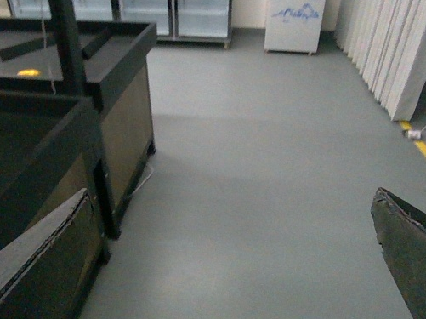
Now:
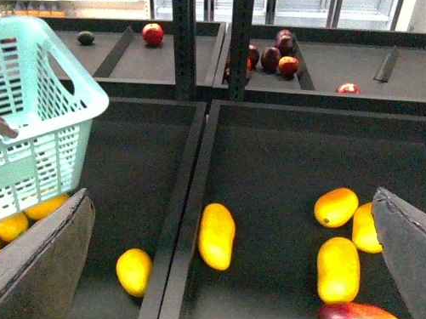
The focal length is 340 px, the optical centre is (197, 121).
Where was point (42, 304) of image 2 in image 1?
on the gripper
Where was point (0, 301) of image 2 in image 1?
on the gripper
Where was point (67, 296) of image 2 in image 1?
on the gripper
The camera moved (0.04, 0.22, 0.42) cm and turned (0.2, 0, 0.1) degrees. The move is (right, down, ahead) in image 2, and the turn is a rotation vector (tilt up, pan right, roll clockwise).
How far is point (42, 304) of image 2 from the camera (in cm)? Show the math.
Same point in image 1: it moves with the camera, so can't triangulate
Depth by eye ≈ 7.4 cm
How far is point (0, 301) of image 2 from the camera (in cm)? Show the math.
Same point in image 1: it moves with the camera, so can't triangulate
Depth by eye ≈ 6.1 cm
